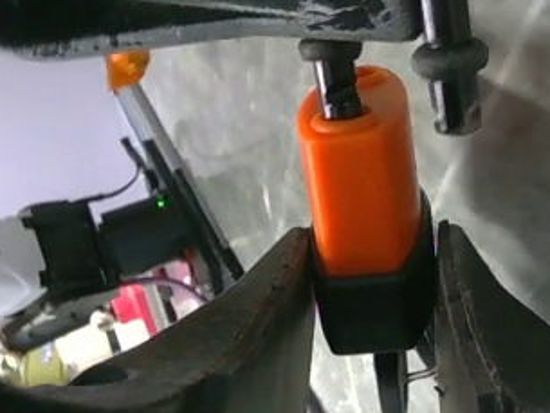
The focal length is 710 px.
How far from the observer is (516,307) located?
0.309 feet

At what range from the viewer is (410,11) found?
92 mm

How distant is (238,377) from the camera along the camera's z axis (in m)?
0.078

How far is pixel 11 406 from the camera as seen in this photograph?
0.139 feet

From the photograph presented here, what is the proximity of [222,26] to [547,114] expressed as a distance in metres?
0.059

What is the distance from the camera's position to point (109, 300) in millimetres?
647

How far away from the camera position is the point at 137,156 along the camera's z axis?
2.436 feet

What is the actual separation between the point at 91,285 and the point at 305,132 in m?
0.526

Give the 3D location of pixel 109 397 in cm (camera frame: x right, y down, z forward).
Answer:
(-1.4, 1.6, 6.5)

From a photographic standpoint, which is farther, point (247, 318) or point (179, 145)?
point (179, 145)

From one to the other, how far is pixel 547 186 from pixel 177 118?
0.431 meters

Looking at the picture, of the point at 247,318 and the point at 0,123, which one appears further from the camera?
the point at 0,123

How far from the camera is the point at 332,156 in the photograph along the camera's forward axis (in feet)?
0.375

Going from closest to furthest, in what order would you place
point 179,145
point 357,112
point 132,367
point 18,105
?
point 132,367
point 357,112
point 179,145
point 18,105

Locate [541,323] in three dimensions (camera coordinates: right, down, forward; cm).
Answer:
(3.5, 1.5, 8.9)

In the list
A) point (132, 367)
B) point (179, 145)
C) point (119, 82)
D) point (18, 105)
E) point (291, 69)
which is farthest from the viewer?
point (18, 105)

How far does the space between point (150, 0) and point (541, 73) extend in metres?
0.068

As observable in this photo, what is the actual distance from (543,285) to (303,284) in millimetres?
56

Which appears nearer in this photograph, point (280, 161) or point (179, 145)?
point (280, 161)

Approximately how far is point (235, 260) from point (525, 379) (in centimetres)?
46.0

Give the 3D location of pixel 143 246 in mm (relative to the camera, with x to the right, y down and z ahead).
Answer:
(-108, 32, 630)

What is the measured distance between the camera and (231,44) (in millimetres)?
319

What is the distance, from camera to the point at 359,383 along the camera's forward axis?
1.009 ft
